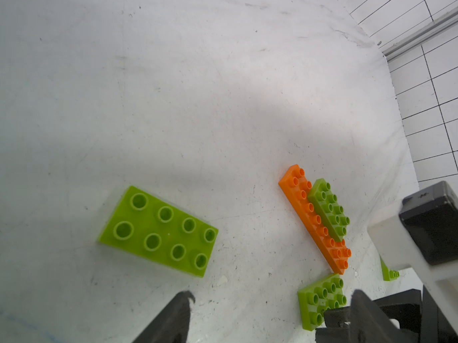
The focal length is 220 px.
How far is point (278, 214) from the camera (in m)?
0.221
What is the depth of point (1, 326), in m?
0.091
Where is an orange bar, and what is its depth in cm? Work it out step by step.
Position in the image: (295, 186)
Endpoints: (287, 170), (347, 268)
Span in pixels = √((347 − 287)² + (268 − 170)²) = 115 px
Physical span ≈ 12.8 cm
Distance from the camera = focal length × physical span ÷ span in pixels = 220 × 12.8 ÷ 115 = 24.5 cm
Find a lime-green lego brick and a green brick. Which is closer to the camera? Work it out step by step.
Lime-green lego brick: pixel (149, 229), depth ≈ 12.9 cm
Green brick: pixel (322, 198), depth ≈ 23.8 cm
Compare the depths: 12.9 < 23.8
Closer to the camera: lime-green lego brick
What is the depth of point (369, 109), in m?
0.502
